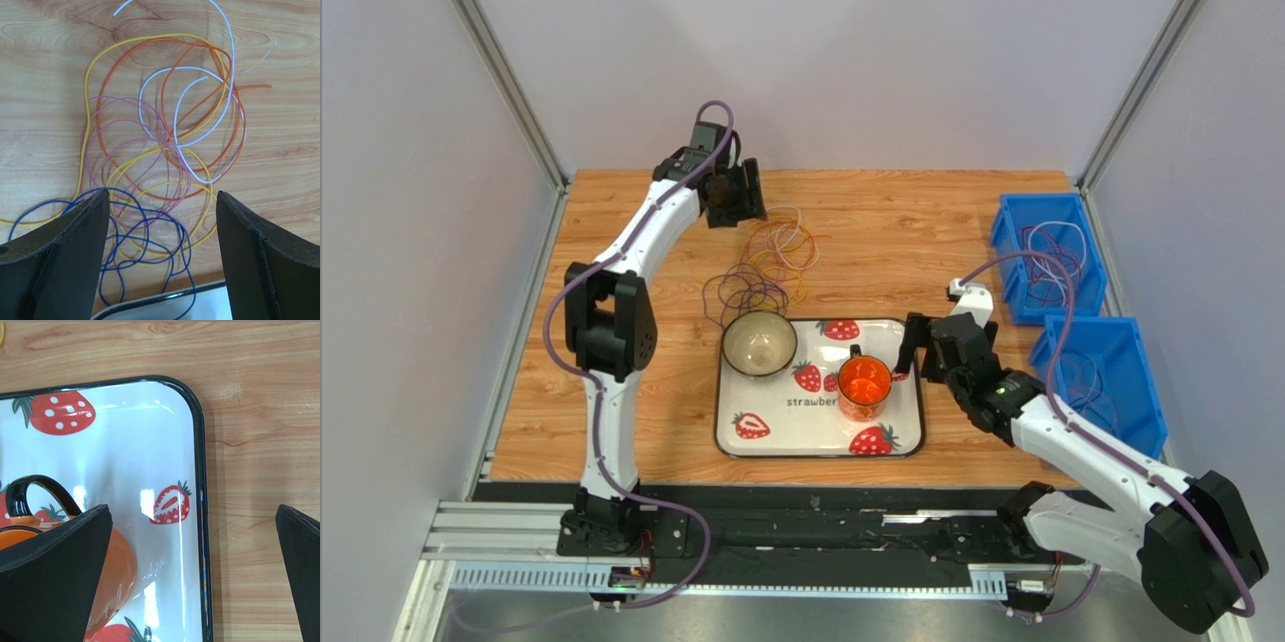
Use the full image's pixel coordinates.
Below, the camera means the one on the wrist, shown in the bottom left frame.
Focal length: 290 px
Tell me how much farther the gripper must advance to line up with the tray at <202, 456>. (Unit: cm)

Approx. 7.7 cm

